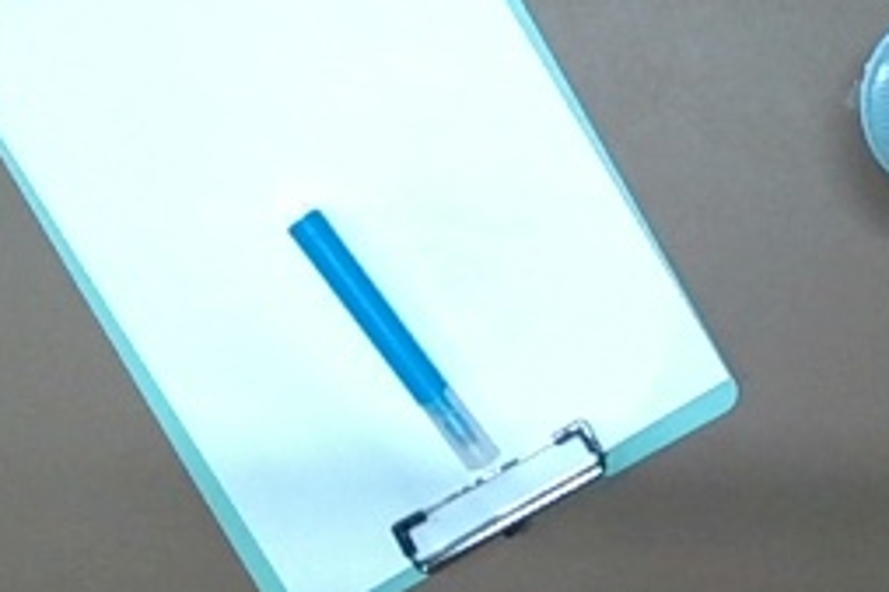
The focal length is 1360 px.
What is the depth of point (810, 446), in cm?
57.4
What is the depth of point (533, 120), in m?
0.563
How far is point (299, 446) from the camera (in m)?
0.581
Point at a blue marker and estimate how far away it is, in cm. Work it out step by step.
Pixel: (316, 232)
Opposite edges: (301, 217), (486, 464)
Size in pixels = √((486 − 301)² + (464 − 217)²) = 309 px
True size ≈ 12.9 cm
Distance from the camera = focal length × true size / size in pixels = 1360 × 12.9 / 309 = 56.8 cm
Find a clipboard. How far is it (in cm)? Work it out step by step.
Pixel: (292, 33)
Opposite edges: (107, 332), (560, 73)
Size in pixels = √((560 − 107)² + (332 − 73)²) = 522 px
True size ≈ 22.1 cm
Distance from the camera = focal length × true size / size in pixels = 1360 × 22.1 / 522 = 57.6 cm
